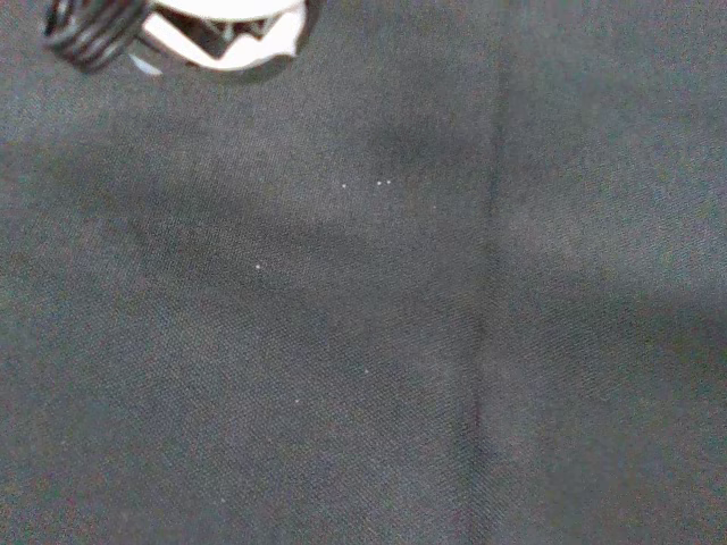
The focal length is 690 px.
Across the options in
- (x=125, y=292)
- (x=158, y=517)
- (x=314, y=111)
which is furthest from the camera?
(x=314, y=111)

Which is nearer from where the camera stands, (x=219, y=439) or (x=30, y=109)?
(x=219, y=439)

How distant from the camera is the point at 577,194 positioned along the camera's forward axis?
0.200m

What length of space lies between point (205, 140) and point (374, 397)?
0.084 m

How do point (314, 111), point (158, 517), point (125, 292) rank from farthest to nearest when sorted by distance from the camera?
point (314, 111) > point (125, 292) > point (158, 517)

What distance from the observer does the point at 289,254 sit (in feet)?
0.581

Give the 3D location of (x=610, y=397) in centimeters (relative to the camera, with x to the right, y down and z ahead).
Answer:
(6.0, 3.1, 17.2)

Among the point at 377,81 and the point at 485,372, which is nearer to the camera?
the point at 485,372

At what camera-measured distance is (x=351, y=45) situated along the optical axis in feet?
0.697

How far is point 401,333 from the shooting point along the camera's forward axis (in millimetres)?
172

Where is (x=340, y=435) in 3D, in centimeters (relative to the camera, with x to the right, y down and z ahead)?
(-0.6, 3.7, 15.8)

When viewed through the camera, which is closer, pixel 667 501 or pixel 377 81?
pixel 667 501

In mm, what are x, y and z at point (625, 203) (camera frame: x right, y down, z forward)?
(74, -20, 201)

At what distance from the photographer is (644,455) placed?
16.7 cm

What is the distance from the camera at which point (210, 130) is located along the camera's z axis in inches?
7.51

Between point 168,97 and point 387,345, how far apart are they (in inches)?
3.66

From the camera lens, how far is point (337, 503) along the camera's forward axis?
0.151 metres

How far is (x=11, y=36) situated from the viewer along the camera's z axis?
0.195 metres

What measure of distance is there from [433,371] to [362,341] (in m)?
0.019

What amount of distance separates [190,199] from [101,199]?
0.85 inches

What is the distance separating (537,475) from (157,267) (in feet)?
0.338

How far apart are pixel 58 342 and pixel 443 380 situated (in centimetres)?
8.9

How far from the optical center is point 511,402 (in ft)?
0.551
